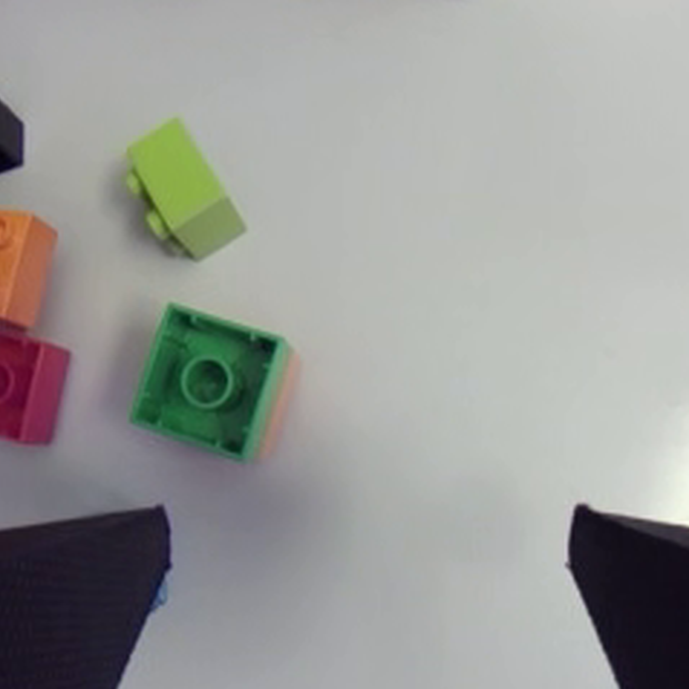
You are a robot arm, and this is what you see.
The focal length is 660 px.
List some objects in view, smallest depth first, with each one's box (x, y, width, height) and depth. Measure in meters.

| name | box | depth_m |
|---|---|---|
| green toy block | [130, 306, 164, 155] | 0.164 |
| green toy block | [127, 118, 118, 141] | 0.173 |

